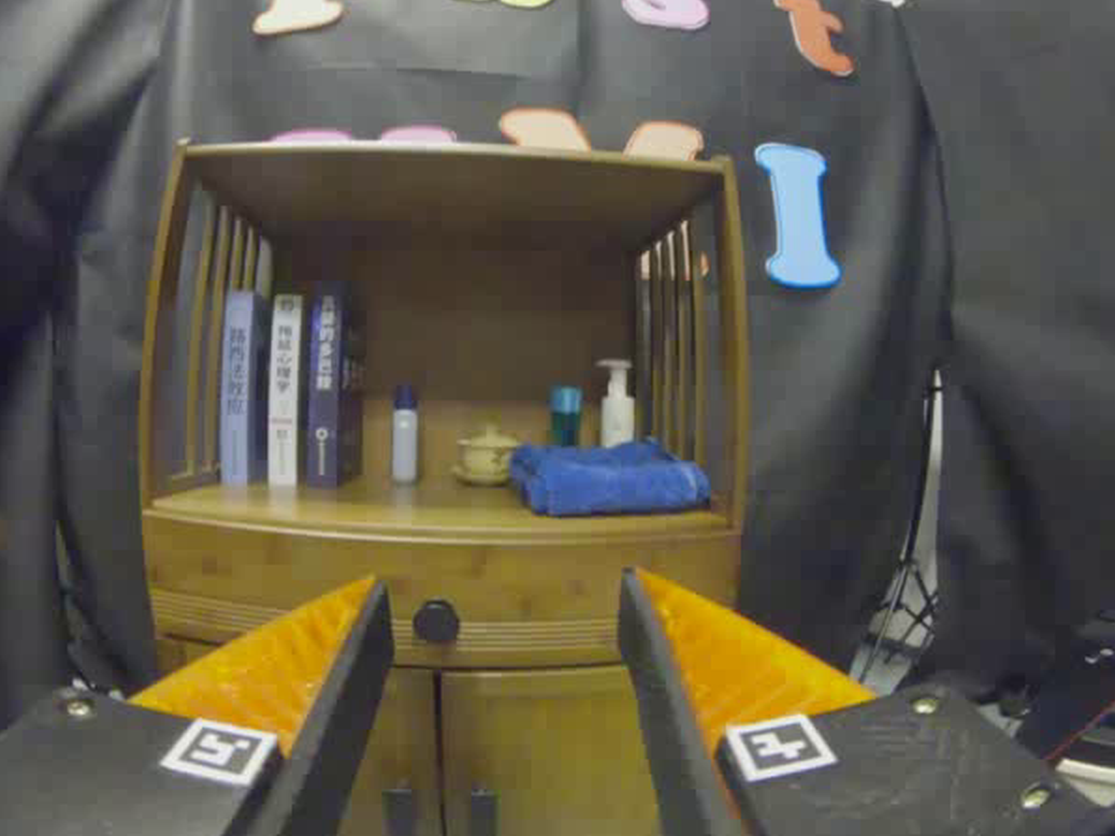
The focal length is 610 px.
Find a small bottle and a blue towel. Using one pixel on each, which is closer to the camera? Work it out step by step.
Small bottle: pixel (405, 397), depth ~ 76.9 cm
Blue towel: pixel (580, 481), depth ~ 56.0 cm
Depths: 56.0 < 76.9
Closer: blue towel
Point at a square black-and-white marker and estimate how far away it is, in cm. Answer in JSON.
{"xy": [223, 752], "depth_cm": 5.8}
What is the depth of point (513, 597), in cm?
48.1
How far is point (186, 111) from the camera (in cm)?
84.4
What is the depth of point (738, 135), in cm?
101.1
